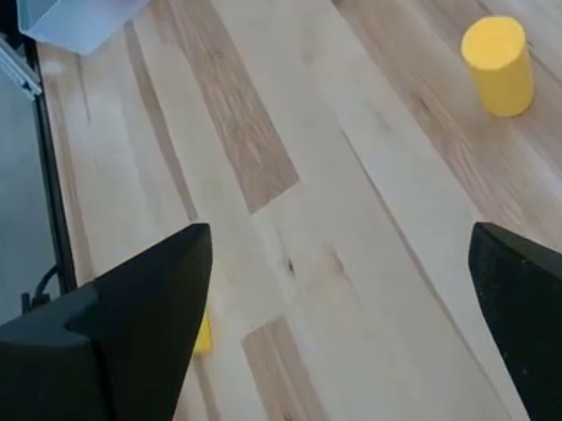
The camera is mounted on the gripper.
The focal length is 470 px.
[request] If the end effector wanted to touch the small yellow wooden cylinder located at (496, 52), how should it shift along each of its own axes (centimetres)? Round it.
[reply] Using the gripper's own axes, the move from the fingertips to the small yellow wooden cylinder located at (496, 52) is 9cm to the right, 3cm up and 14cm forward.
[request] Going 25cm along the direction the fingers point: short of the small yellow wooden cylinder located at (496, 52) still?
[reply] no
